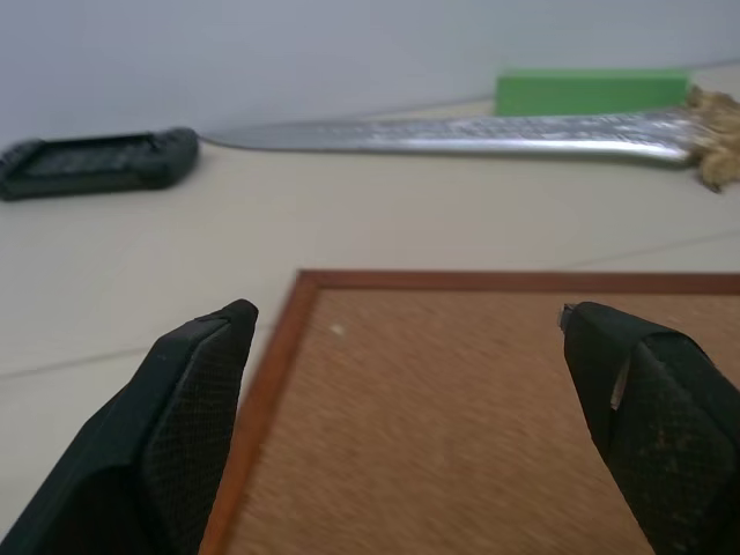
The depth at the spot at (x=207, y=343) is 3.0 inches.
The vector from the spot at (x=522, y=467) to the spot at (x=352, y=480) has a length of 2.4 inches.
Of the spot at (x=719, y=375) and the spot at (x=242, y=330), the one nearer the lens is the spot at (x=719, y=375).
Checking the spot at (x=553, y=152) against the spot at (x=198, y=490), the farther from the camera turns out to be the spot at (x=553, y=152).
